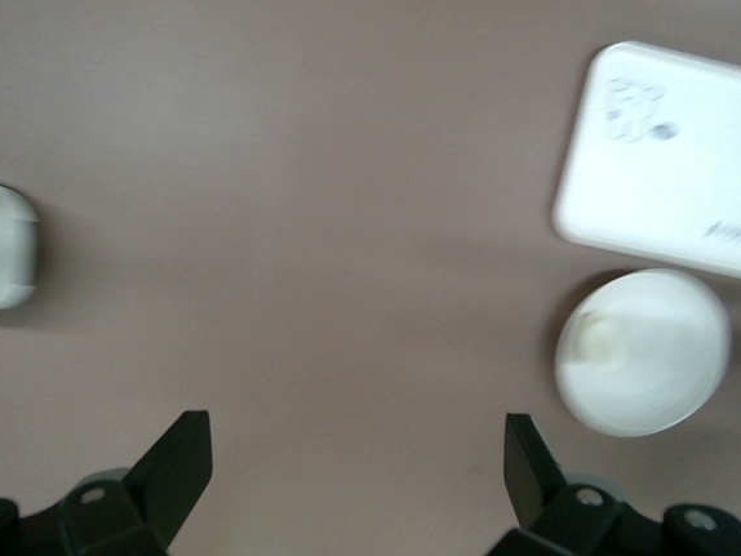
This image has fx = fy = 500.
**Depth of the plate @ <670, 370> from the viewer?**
60.1 centimetres

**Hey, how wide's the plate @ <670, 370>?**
22.3 centimetres

